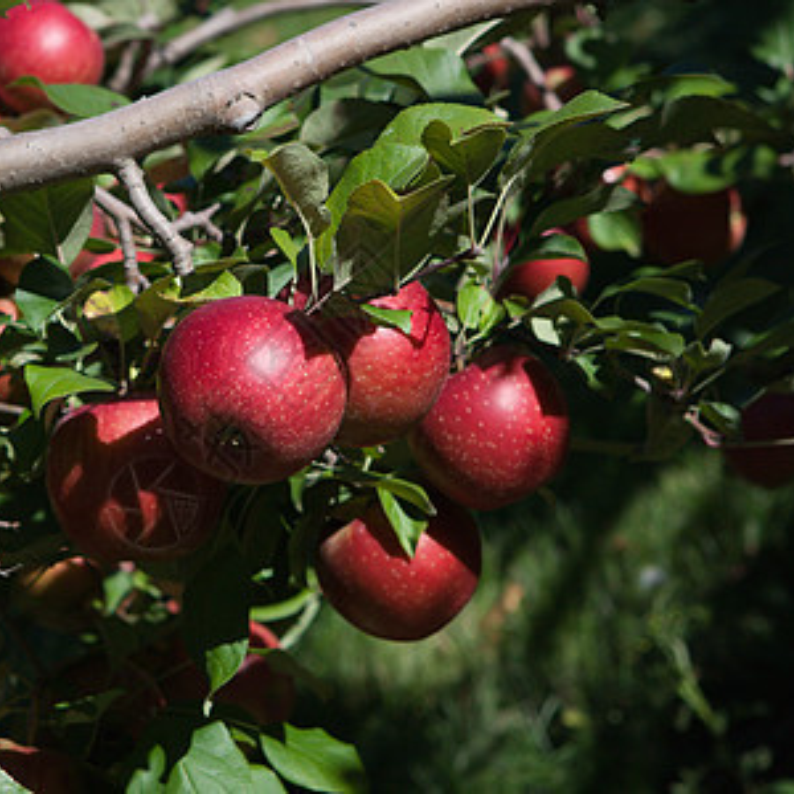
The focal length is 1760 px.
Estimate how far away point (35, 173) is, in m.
0.727
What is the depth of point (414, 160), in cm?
70.6
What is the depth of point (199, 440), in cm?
70.9
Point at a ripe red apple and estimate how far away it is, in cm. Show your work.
Location: (250, 390)
Endpoints: (178, 324), (318, 453)
Size in pixels = sqrt((318 - 178)^2 + (453 - 324)^2) = 190 px
True size: about 7.6 cm
Distance from the camera = focal length * true size / size in pixels = 1760 * 7.6 / 190 = 70.4 cm
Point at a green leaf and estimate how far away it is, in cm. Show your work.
Location: (218, 617)
Endpoints: (210, 694), (223, 551)
Size in pixels = sqrt((223 - 210)^2 + (694 - 551)^2) = 144 px
True size: about 6.5 cm
Distance from the camera = focal length * true size / size in pixels = 1760 * 6.5 / 144 = 79.4 cm
